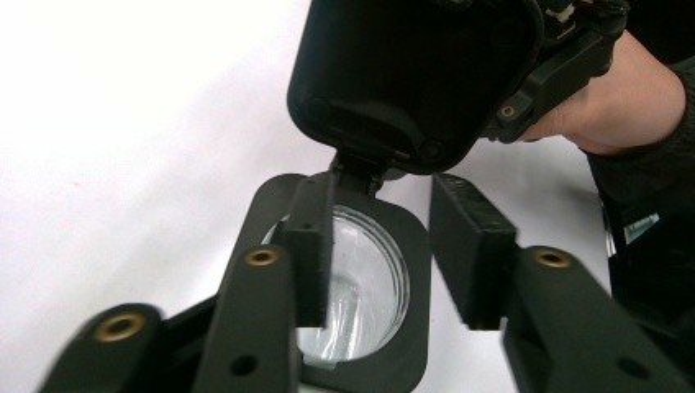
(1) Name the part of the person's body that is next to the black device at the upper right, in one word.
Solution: Hand
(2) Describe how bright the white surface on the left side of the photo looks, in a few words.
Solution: Very bright, nearly overexposed
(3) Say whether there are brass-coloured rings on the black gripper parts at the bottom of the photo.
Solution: Yes, there are.
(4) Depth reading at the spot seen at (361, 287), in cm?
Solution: about 13.1 centimetres
